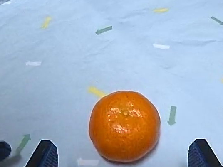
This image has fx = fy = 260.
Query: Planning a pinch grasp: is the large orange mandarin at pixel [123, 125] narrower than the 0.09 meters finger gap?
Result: Yes.
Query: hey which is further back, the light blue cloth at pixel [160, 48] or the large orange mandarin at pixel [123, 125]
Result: The light blue cloth.
